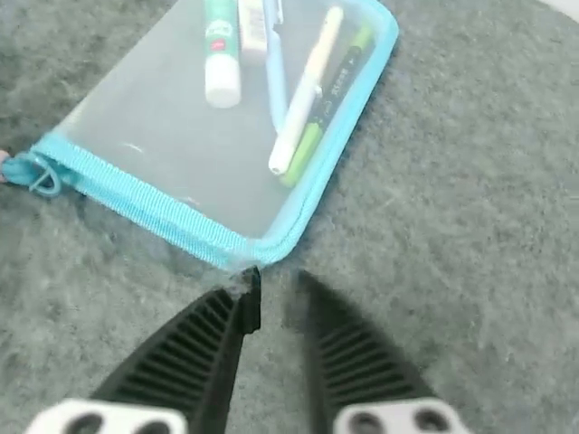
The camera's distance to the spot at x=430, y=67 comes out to 29.9 centimeters.
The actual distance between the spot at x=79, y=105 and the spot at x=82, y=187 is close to 5.1 centimeters.
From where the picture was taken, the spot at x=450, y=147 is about 27.5 centimeters away.
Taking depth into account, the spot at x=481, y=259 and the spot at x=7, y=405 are 24.9 centimeters apart.
